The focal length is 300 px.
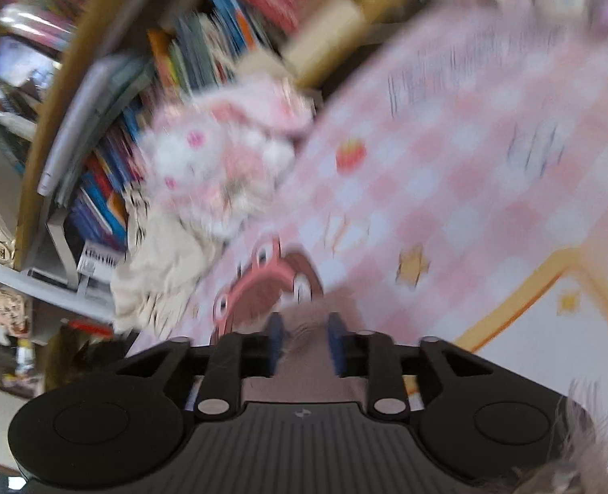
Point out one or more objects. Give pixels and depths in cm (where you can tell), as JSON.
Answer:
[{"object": "mat", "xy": [452, 173], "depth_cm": 19.8}, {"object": "dusty-pink garment", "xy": [311, 366]}]

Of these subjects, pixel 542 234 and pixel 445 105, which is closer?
pixel 542 234

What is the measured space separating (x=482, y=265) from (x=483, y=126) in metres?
0.109

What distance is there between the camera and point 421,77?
0.248m

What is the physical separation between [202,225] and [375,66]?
0.303 m

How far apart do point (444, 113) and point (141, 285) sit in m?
0.492

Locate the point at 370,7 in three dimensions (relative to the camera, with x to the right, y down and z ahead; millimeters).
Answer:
(87, -309, 287)

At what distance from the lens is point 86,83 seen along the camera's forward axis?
24.5cm

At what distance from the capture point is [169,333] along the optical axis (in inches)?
18.52

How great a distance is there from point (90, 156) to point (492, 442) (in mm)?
561

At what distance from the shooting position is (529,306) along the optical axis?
13.1cm

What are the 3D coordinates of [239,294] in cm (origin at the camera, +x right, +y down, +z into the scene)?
(-7.7, 5.6, 34.9)

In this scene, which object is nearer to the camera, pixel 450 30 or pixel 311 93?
pixel 450 30

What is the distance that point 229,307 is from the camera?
0.355 m

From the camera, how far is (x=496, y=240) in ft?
0.523

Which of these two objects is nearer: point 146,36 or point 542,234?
point 542,234

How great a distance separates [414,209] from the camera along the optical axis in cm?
21.4

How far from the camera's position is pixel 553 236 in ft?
0.427
